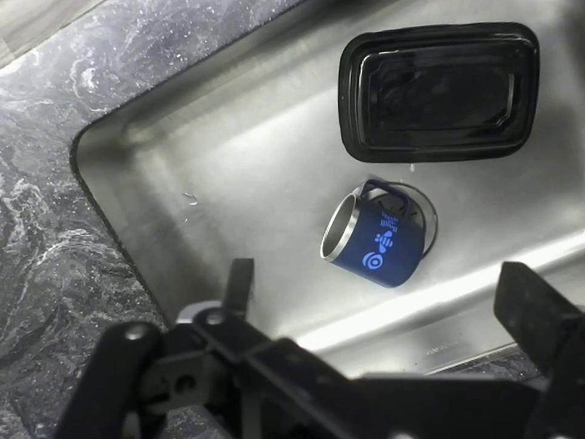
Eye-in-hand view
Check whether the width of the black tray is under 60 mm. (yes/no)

no

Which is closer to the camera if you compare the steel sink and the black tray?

The closer one is the black tray.

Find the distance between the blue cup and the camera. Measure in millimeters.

It's 510 mm away.

